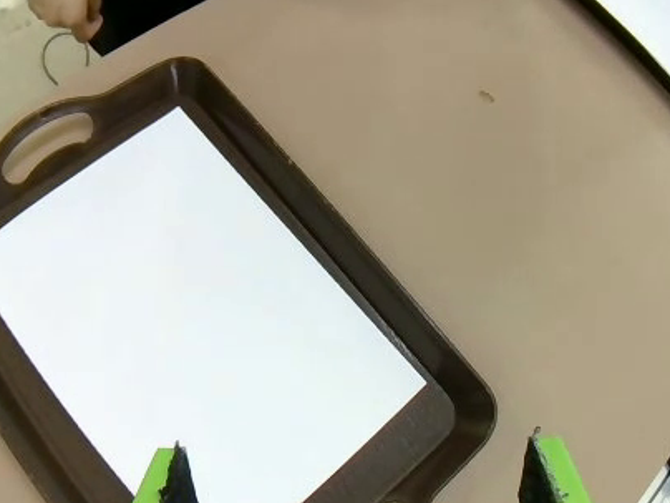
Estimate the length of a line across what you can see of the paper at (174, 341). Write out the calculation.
Physical size ≈ 20.8 cm
Edge pixels: (80, 426), (292, 237)
Size in pixels = √((292 − 80)² + (426 − 237)²) = 284 px
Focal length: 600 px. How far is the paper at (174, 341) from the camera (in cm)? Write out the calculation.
Depth = focal length × physical size ÷ size in pixels = 600 × 20.8 ÷ 284 = 43.9 cm
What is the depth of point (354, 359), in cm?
43.4
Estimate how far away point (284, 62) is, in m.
0.513
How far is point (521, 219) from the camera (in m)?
0.510
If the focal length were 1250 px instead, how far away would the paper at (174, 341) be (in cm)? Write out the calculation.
Depth = focal length × physical size ÷ size in pixels = 1250 × 20.8 ÷ 284 = 91.5 cm
